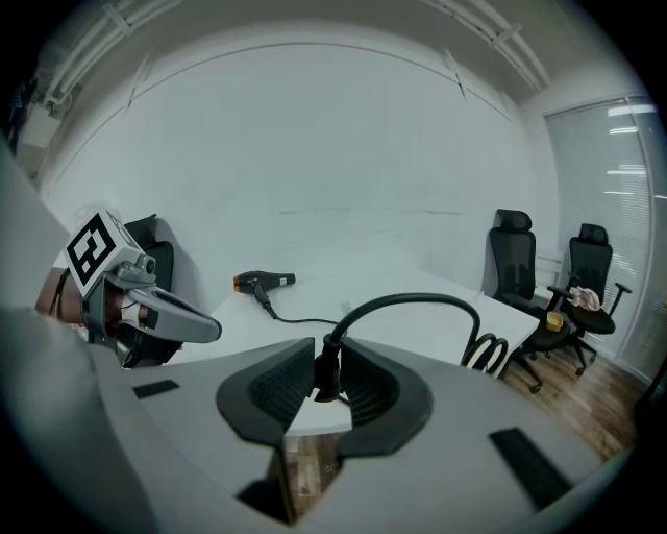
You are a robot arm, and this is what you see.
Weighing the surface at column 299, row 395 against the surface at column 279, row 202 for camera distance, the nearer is the surface at column 299, row 395.
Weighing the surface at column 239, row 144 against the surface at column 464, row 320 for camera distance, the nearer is the surface at column 464, row 320.
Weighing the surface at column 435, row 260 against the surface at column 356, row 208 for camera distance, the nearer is the surface at column 356, row 208.
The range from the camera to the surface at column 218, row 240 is 24.5 in.
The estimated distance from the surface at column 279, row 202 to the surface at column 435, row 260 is 33.7 in.
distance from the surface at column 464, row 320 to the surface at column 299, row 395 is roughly 16.7 in
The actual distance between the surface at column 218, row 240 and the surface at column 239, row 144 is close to 17.6 in.
